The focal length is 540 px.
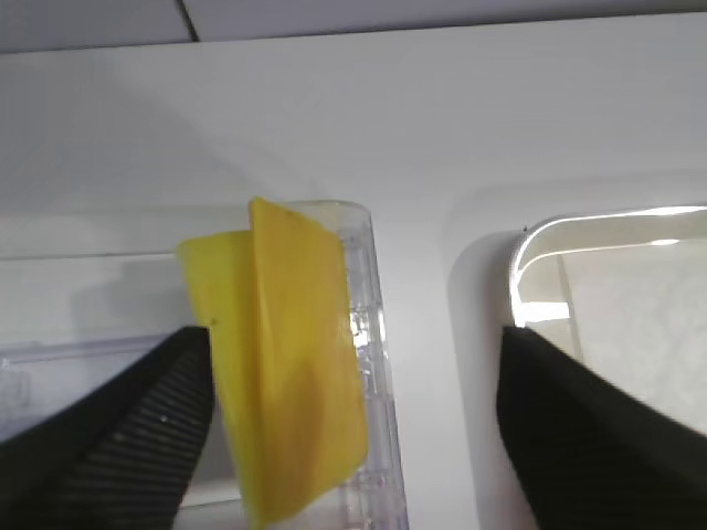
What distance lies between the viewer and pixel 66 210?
9.80 inches

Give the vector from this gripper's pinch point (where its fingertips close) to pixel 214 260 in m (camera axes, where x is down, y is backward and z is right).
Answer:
(-0.022, -0.045, -0.044)

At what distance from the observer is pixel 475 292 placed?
246 mm

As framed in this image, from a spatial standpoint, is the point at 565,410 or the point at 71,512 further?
the point at 565,410

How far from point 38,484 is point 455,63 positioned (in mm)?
257

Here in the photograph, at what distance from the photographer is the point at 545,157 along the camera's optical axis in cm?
26.3

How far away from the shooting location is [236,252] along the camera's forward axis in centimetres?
16.9

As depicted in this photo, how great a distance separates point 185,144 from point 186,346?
174 mm

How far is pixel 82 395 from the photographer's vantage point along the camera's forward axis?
0.23 meters

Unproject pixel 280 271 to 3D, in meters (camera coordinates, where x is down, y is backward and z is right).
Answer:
(0.010, -0.175, -0.024)

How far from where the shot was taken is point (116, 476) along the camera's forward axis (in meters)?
0.07

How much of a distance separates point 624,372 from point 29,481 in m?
0.24

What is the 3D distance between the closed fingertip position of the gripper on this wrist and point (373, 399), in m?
0.12

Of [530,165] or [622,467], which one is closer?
[622,467]

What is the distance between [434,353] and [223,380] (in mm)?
113

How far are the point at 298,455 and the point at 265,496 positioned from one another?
0.02 m

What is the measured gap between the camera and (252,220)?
17.1 cm

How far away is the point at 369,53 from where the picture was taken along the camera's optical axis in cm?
27.3

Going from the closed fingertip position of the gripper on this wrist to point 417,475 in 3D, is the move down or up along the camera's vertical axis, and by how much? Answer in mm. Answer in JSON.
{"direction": "down", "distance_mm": 71}

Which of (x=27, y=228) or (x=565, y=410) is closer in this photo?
(x=565, y=410)

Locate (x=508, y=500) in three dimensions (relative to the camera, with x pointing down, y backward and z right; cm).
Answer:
(10.8, -22.6, 6.4)

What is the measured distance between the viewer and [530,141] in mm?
264

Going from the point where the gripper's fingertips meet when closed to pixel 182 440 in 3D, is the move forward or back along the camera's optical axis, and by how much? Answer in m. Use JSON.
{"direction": "back", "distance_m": 0.019}

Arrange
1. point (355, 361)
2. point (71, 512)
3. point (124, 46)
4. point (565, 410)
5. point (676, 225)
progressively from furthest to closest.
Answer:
point (124, 46) > point (676, 225) > point (355, 361) > point (565, 410) > point (71, 512)

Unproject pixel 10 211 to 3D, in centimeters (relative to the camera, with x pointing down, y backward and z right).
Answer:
(-1.3, -24.8, -15.6)

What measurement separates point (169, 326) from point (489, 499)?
0.15 m

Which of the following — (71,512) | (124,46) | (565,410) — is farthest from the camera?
(124,46)
